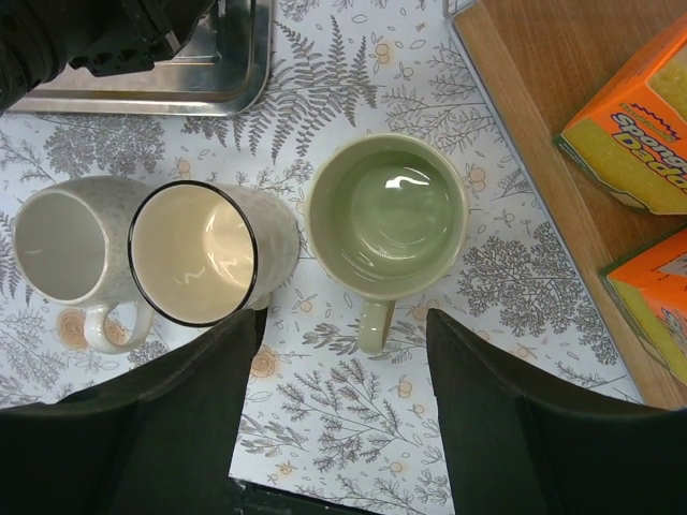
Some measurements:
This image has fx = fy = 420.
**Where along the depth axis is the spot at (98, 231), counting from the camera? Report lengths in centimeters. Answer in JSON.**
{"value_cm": 28}

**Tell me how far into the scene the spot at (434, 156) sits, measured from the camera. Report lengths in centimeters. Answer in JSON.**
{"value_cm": 21}

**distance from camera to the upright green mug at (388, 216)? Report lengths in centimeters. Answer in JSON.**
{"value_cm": 30}

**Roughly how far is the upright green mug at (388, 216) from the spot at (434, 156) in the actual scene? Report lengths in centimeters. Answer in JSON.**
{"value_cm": 9}

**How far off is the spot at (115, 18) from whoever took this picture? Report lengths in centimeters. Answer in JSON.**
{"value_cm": 21}

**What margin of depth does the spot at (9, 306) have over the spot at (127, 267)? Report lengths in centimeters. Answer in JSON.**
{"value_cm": 13}

